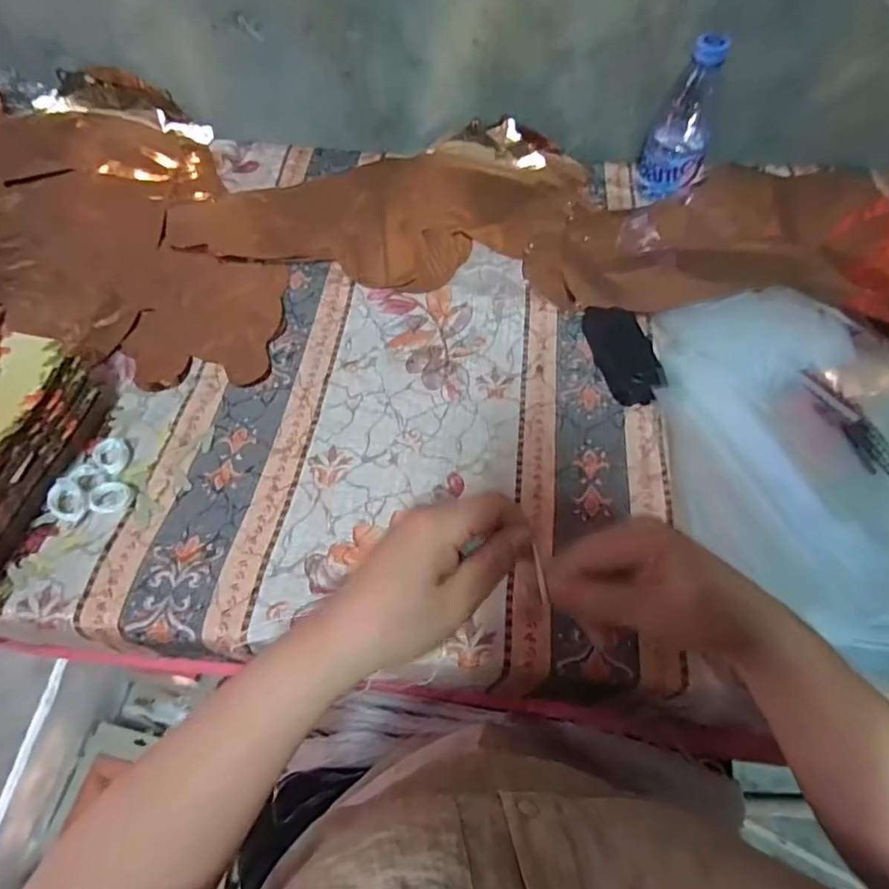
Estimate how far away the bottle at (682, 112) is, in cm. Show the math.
Endpoints: (723, 34), (654, 202)
True span ≈ 19.1 cm
Span in the image = √((723 - 654)² + (202 - 34)²) = 182 px
Focal length ≈ 540 px
Depth = focal length · true span / span in the image = 540 · 19.1 / 182 = 56.7 cm
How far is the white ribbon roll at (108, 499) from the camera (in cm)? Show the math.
Endpoints: (88, 497), (134, 497)
True span ≈ 3.8 cm
Span in the image = 134 - 88 = 46 px
Depth = focal length · true span / span in the image = 540 · 3.8 / 46 = 44.6 cm
